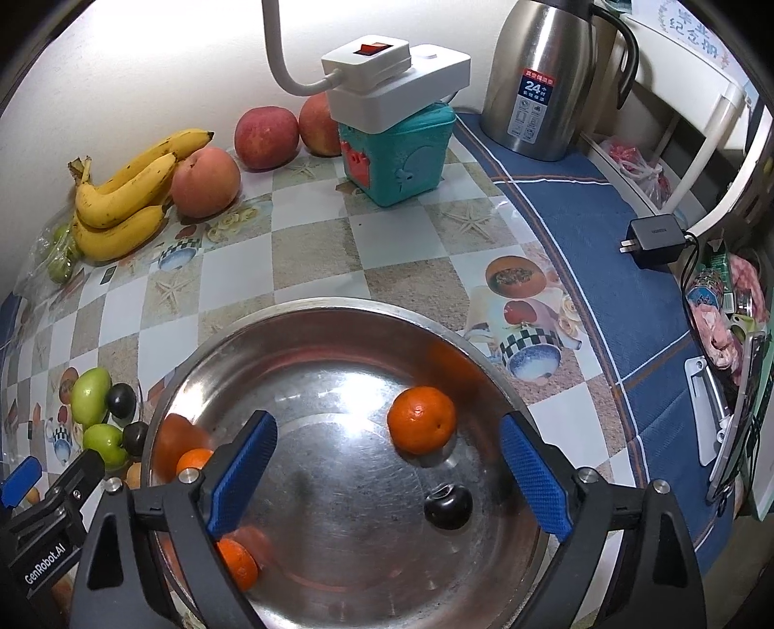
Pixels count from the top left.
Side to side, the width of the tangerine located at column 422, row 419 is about 4 cm.
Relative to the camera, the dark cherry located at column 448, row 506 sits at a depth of 13 cm.
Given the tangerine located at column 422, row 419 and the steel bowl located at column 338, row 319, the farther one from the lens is the steel bowl.
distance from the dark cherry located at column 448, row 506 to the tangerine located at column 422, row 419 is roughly 5 cm
